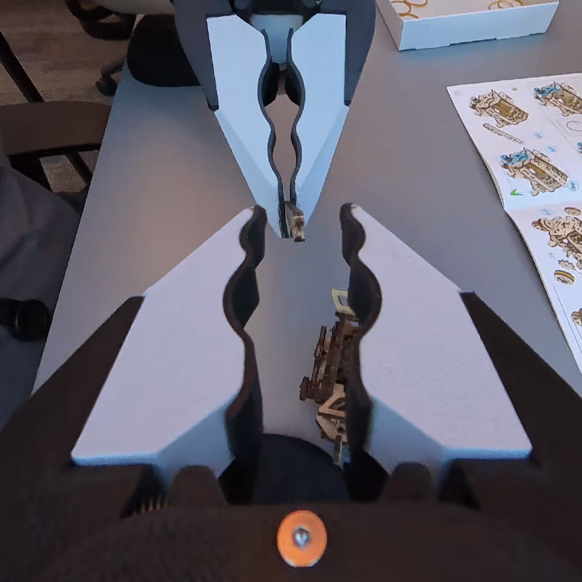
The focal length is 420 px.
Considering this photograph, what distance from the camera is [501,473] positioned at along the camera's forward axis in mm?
63

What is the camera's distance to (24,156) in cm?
53.9

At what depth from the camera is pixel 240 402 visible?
7.4 cm

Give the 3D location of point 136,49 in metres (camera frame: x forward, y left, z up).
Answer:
(0.415, 0.158, 0.249)

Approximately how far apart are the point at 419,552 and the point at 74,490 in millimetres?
46

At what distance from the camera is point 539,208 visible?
321 millimetres

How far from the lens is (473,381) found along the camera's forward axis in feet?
0.246

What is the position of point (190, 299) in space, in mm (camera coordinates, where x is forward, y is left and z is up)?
(95, 22, -1)

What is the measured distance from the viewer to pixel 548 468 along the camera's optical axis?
63 millimetres

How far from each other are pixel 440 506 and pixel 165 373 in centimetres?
4.9

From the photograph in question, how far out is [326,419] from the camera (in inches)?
9.02

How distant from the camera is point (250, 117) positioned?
18.2cm

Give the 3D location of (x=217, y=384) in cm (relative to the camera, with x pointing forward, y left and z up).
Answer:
(7.7, 1.3, -1.6)

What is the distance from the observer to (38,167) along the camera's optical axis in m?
0.594
